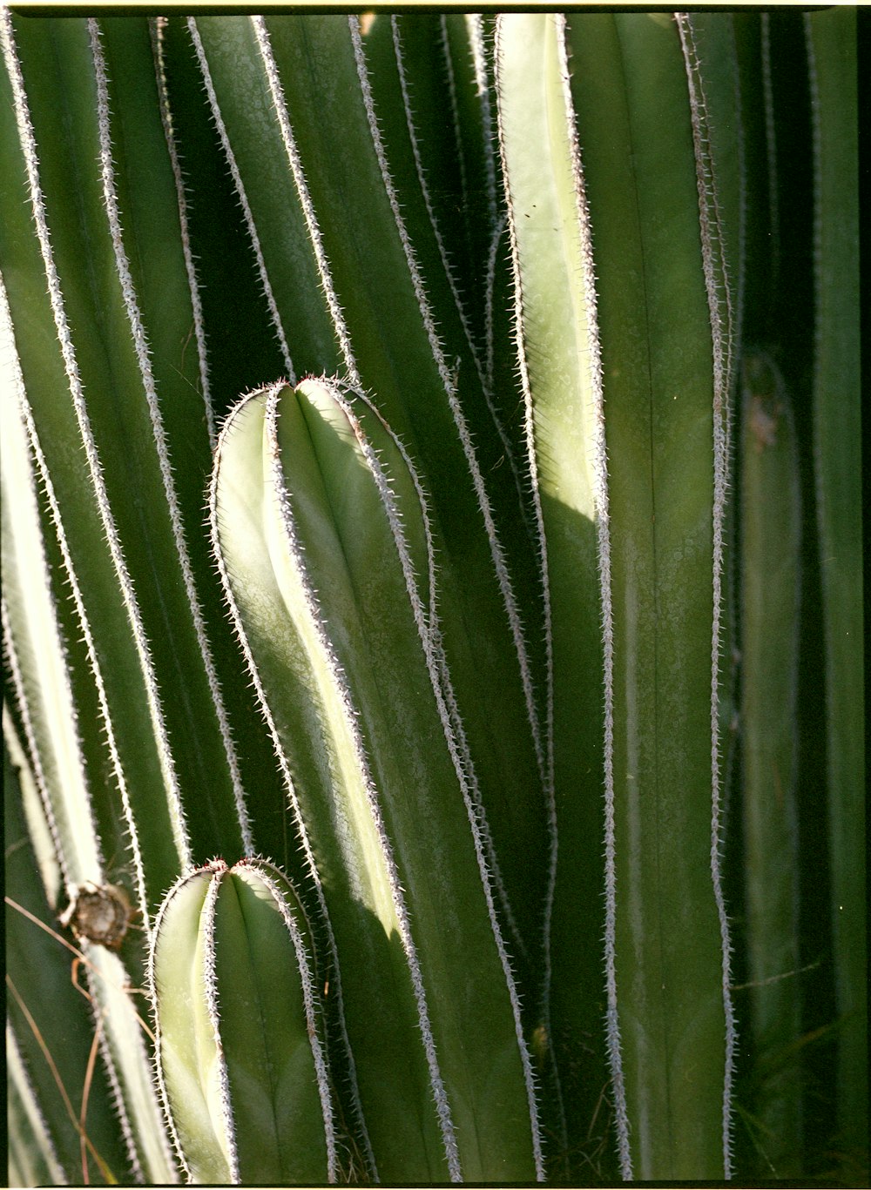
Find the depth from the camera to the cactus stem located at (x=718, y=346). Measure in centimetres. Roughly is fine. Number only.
89

